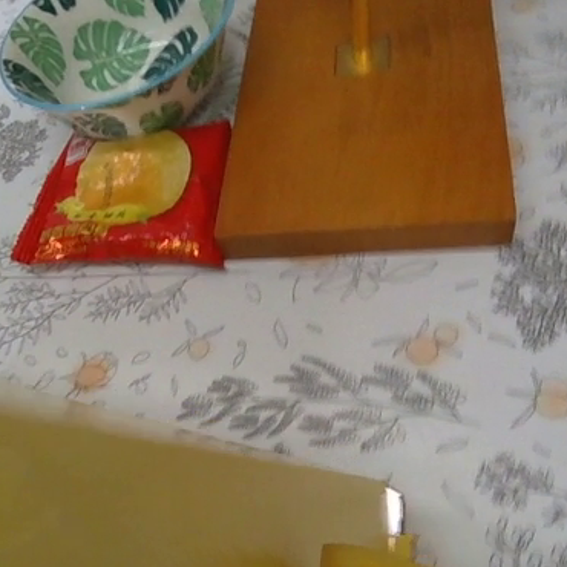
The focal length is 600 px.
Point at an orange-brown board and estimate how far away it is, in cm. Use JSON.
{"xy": [390, 158], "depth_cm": 25.2}
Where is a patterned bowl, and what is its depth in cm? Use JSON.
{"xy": [114, 57], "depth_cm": 34.0}
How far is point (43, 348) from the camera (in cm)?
27.3
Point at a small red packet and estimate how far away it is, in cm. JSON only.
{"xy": [134, 199], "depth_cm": 28.2}
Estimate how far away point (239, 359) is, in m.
0.245
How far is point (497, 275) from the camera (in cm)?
23.4
